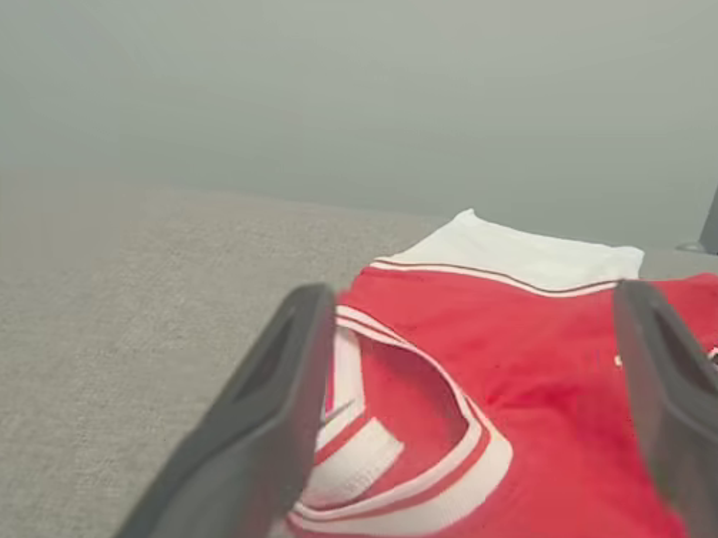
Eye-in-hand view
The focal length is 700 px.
Give me the range from the camera to pixel <9, 465>. Answer in a sentence.
Answer: The estimated depth of pixel <9, 465> from the camera is 262 mm.
Does pixel <707, 156> appear deeper in the image than pixel <143, 387>? (Y/N)
Answer: Y
Tell me if pixel <373, 10> is beyond 2000 mm from the camera. (Y/N)
Answer: N
If I drew a straight line from pixel <144, 211> to pixel <9, 465>, how long would it be? Tell me briefly.
Answer: Straight-line distance, pixel <144, 211> to pixel <9, 465>: 206 mm.
What's the depth to pixel <144, 211>? Answer in a sentence.
Answer: The distance from the camera to pixel <144, 211> is 442 mm.
I want to know how far pixel <301, 189> is from the camera. Answer in a sentence.
Answer: The estimated depth of pixel <301, 189> from the camera is 748 mm.
Estimate how far from the lens pixel <97, 93> is. Answer in a sentence.
Answer: The range from the camera to pixel <97, 93> is 722 mm.
